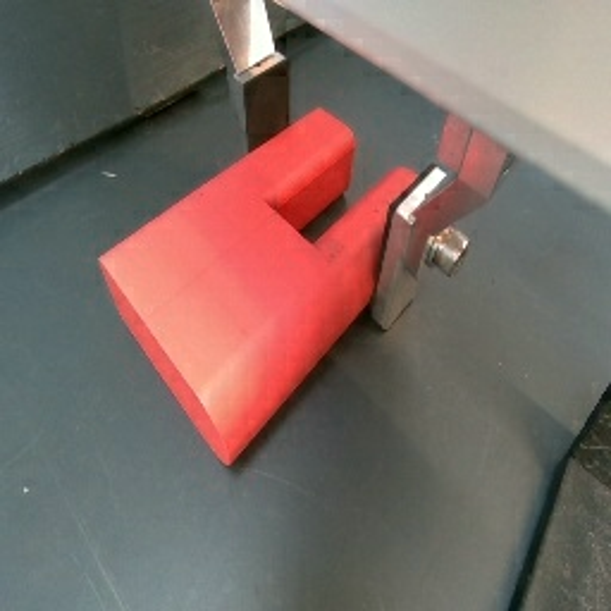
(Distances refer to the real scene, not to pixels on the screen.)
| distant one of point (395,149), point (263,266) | Point (395,149). |
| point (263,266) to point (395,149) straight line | 10 cm. |
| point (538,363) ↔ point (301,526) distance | 9 cm. |
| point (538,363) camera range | 13 cm. |
